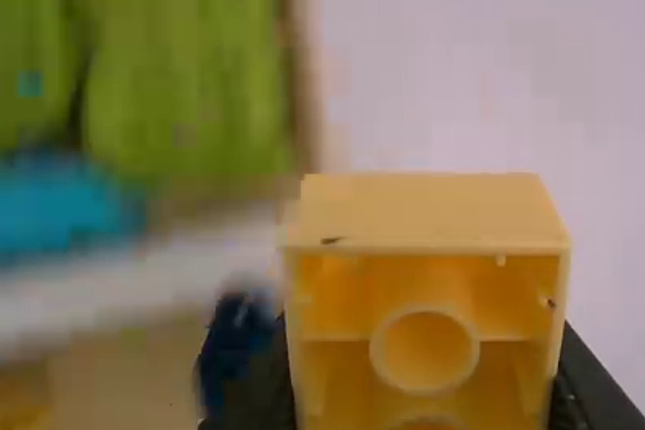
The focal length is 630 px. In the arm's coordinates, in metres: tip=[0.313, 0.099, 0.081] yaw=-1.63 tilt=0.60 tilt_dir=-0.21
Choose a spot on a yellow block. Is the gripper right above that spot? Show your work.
Yellow block: pixel (425, 219)
Where the gripper would land: (420, 356)
Gap right in the image ≈ -0.001 m
Gap up in the image ≈ 0.021 m
Image right, in the arm's axes = (cos(yaw), sin(yaw)) = (cos(-1.63), sin(-1.63)) = (-0.059, -0.998)
Image up, in the arm's axes = (-sin(yaw), cos(yaw)) = (0.998, -0.059)
Move = gap right · image right + gap up · image up = -0.001 · (-0.059, -0.998) + 0.021 · (0.998, -0.059) = (0.021, 0.000) m
Target = tip + move = (0.313, 0.099) + (0.021, 0.000) = (0.334, 0.099) m
Length of the move = √(0.021² + 0.000²) = 0.021 m
Lined up (within 0.02 m)? 0.021 ≥ 0.02, so no
